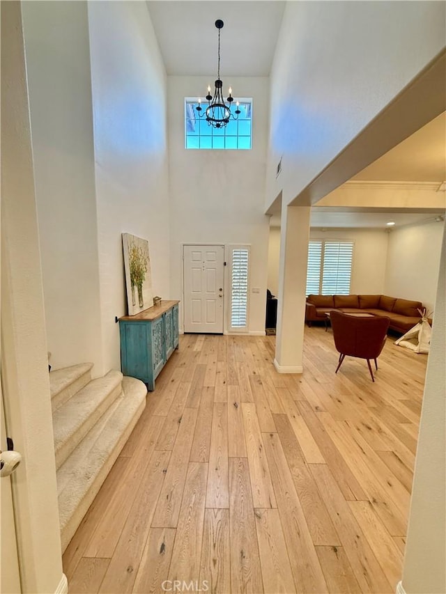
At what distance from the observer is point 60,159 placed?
239 cm

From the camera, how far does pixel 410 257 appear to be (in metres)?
6.56

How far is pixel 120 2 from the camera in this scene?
3.00 m

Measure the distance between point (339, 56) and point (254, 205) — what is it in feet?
12.3

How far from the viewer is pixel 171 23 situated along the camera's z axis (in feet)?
13.9

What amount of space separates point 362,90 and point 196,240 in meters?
4.41

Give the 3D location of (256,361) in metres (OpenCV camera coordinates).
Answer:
(0.56, 1.10, 4.24)

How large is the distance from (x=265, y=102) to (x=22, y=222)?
6.17m

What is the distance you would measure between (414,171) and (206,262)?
3.89 m

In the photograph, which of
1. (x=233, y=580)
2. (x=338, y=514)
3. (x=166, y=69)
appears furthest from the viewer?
(x=166, y=69)

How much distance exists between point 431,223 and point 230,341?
545cm

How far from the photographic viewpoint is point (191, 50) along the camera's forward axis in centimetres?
470

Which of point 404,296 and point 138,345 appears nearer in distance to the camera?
point 138,345

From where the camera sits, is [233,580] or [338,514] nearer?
[233,580]

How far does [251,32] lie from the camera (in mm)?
4328

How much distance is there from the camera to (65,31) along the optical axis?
2.30 metres

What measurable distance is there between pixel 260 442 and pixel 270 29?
625 centimetres

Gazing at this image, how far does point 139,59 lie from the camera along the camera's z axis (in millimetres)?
3672

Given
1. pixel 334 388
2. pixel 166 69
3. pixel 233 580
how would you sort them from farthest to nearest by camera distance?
pixel 166 69, pixel 334 388, pixel 233 580

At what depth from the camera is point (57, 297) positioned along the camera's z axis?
2494mm

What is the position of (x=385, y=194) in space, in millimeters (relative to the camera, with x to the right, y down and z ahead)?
(2489, -1574, 3854)

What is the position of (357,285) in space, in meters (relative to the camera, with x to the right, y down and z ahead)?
(4.13, -0.36, 7.71)

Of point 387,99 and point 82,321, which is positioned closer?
point 387,99
